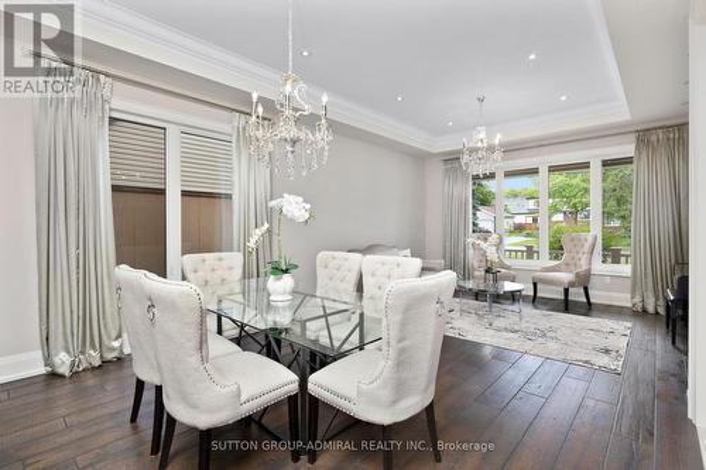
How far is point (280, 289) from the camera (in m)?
2.549
